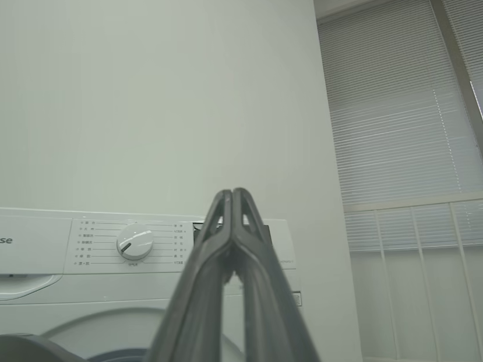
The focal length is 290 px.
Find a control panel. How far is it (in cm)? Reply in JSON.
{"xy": [135, 244], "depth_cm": 45.9}
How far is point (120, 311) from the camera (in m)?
0.428
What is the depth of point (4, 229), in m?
0.401
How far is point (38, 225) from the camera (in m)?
0.422
